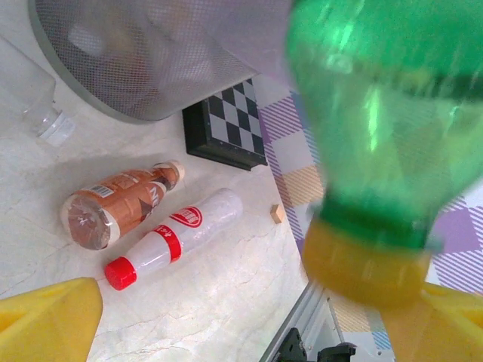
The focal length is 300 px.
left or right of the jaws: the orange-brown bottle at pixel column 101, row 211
left
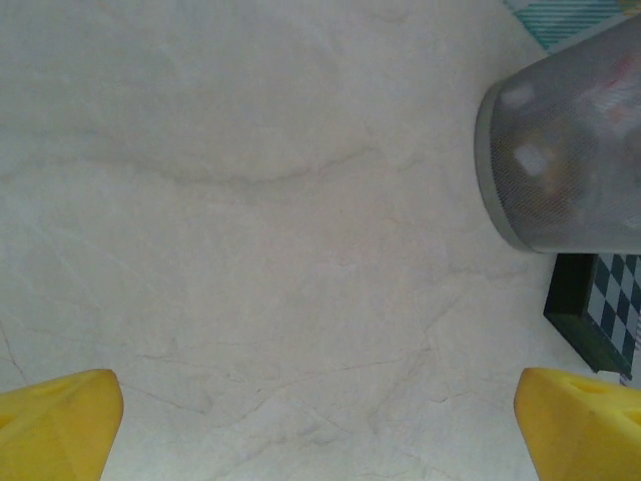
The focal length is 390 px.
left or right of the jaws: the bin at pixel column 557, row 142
right
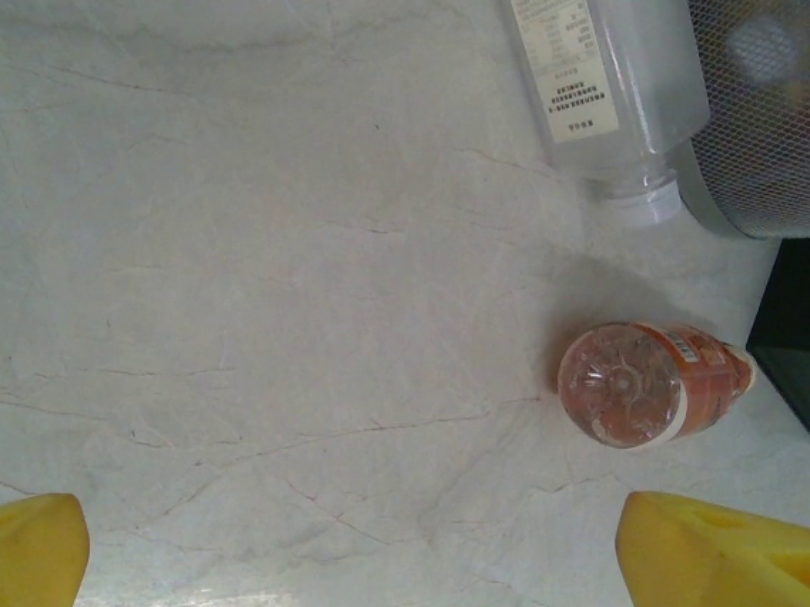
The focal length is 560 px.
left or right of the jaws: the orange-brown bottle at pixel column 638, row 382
right
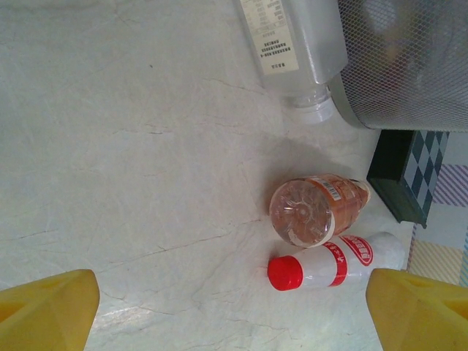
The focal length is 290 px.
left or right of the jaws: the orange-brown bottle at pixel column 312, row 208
right
